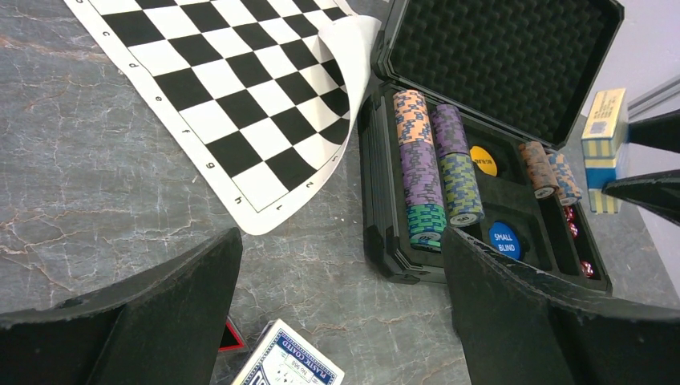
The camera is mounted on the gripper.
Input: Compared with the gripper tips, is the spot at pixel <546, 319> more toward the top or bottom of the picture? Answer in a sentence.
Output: The spot at pixel <546, 319> is nearer the bottom of the picture than the gripper tips.
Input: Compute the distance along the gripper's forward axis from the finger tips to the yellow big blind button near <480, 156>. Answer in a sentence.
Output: The yellow big blind button near <480, 156> lies ahead of the gripper tips, along the gripper axis, by 23.5 cm.
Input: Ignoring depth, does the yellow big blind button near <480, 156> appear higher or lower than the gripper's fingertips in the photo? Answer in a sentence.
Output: The yellow big blind button near <480, 156> is higher in the photo.
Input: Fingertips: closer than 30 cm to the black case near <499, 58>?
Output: No.
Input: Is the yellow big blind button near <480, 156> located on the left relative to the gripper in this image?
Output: No.
